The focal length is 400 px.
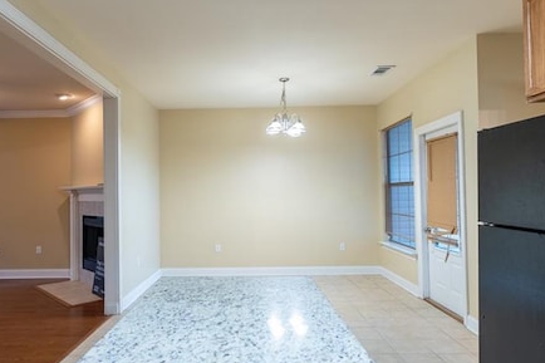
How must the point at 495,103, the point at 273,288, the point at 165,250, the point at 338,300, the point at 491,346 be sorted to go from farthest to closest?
the point at 165,250
the point at 338,300
the point at 495,103
the point at 491,346
the point at 273,288

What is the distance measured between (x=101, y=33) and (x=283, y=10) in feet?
4.93

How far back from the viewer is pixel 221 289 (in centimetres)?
163

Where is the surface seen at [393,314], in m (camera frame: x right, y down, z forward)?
(1.25, 1.40, 4.28)

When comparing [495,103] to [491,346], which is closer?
[491,346]

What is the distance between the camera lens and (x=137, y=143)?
194 inches

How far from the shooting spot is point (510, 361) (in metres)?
1.89

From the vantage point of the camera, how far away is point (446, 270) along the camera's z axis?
4.41m

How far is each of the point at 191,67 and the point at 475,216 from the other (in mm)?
3056

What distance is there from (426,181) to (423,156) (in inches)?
11.8

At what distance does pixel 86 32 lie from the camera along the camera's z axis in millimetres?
3122

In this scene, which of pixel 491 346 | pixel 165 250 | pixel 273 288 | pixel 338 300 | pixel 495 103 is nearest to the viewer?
pixel 273 288

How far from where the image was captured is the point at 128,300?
4.41m

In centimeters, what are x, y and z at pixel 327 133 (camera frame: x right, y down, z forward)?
(82, -74, 628)

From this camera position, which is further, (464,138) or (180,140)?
(180,140)

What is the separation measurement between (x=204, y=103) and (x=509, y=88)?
3761 mm

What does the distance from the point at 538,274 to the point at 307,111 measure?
4.82m

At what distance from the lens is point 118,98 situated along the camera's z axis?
13.8 ft

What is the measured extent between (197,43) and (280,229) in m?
3.46

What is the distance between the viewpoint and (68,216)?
6058 mm

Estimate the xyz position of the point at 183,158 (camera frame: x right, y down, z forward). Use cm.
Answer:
(-140, -35, 610)

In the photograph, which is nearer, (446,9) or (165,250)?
(446,9)

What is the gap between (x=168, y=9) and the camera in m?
2.79
